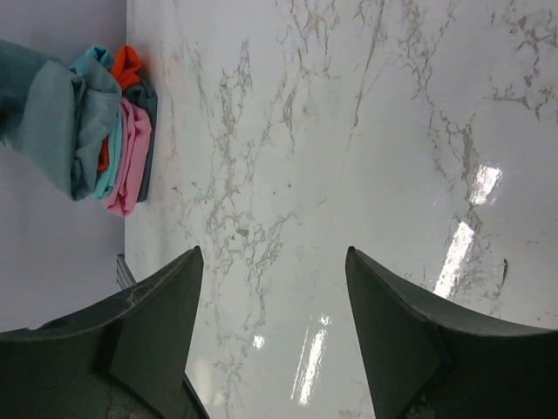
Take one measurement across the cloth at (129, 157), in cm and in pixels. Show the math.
True size ≈ 18.7 cm
Endpoints: (120, 215), (137, 107)
Size in the image = √((137 − 120)² + (215 − 107)²) = 109 px
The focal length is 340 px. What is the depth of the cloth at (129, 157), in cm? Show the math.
Distance from the camera = focal length × true size ÷ size in the image = 340 × 18.7 ÷ 109 = 58.3 cm
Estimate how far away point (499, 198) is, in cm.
16.3
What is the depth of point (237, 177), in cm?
35.5
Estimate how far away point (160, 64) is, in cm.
50.3
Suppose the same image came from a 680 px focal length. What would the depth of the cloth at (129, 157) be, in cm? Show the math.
Distance from the camera = focal length × true size ÷ size in the image = 680 × 18.7 ÷ 109 = 116.7 cm
